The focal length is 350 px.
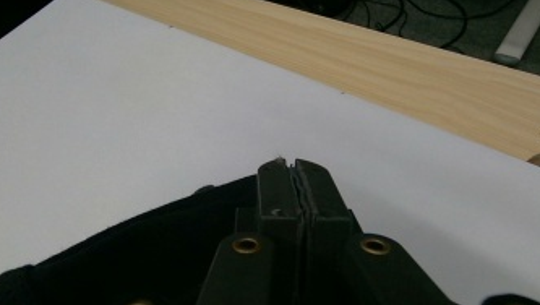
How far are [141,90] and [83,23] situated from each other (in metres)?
0.166

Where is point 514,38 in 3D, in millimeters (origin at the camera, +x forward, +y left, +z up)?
(1159, -777, 363)

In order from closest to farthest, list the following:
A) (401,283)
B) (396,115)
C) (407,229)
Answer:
(401,283), (407,229), (396,115)

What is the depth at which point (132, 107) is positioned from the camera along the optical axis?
30.0 centimetres

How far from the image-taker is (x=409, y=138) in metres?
0.235

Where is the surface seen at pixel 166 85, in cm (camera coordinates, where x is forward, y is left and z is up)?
(30.9, 9.2, 5.9)

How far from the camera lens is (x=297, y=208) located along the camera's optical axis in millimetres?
84

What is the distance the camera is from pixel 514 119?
256 millimetres

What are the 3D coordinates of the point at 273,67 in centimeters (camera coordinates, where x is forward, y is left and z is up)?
(29.8, -0.2, 7.1)

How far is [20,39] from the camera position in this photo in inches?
16.13

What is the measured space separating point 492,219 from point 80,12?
464 mm

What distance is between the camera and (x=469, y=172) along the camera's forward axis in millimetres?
214

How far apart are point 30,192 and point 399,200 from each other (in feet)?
0.884

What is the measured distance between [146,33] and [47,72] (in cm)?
11.1

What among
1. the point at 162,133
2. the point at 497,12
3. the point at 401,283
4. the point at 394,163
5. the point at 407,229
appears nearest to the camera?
the point at 401,283

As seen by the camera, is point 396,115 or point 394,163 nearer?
point 394,163

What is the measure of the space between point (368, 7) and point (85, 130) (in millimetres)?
1403

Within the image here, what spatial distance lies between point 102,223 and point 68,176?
6.0 cm

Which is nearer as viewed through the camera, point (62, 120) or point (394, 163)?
point (394, 163)

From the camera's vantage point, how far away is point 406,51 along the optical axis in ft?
1.029

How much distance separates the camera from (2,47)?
40.6 cm

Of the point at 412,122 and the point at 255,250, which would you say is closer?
the point at 255,250

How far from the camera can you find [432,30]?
4.301ft
